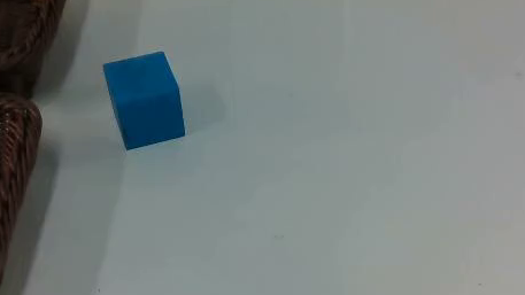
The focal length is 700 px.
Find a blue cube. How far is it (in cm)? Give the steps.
Location: (144, 99)
Opposite edges: (135, 57), (157, 143)
Apparent size = √((157 − 135)² + (143 − 57)²) = 89 px
Real size ≈ 6.8 cm
Depth = focal length × real size / apparent size = 700 × 6.8 / 89 = 53.5 cm
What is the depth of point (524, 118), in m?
0.554
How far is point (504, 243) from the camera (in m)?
0.476
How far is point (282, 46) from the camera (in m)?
0.626
